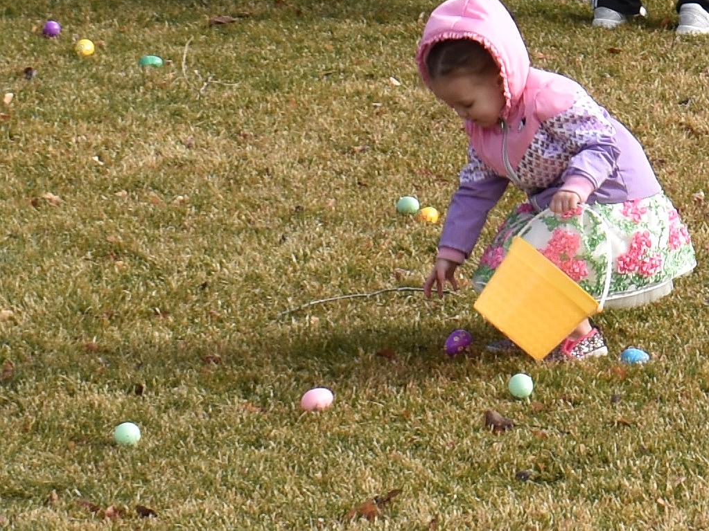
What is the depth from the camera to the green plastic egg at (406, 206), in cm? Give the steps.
Edges: (395, 205), (420, 205)
Real size across the view ≈ 9.9 cm
Size in the image = 420 - 395 = 25 px
Focal length ≈ 2450 px
Distance = focal length × real size / size in the image = 2450 × 9.9 / 25 = 970.2 cm
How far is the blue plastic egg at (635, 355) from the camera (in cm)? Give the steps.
Edges: (620, 356), (650, 356)
Real size across the view ≈ 9.3 cm
Size in the image = 650 - 620 = 30 px
Distance = focal length × real size / size in the image = 2450 × 9.3 / 30 = 759.5 cm
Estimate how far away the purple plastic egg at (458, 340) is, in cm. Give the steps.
Edges: (445, 342), (471, 342)
Real size across the view ≈ 8.7 cm
Size in the image = 471 - 445 = 26 px
Distance = focal length × real size / size in the image = 2450 × 8.7 / 26 = 819.8 cm
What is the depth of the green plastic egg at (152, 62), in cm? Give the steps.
Edges: (138, 61), (163, 62)
Real size across the view ≈ 13.4 cm
Size in the image = √((163 - 138)² + (62 - 61)²) = 25 px
Distance = focal length × real size / size in the image = 2450 × 13.4 / 25 = 1313.2 cm
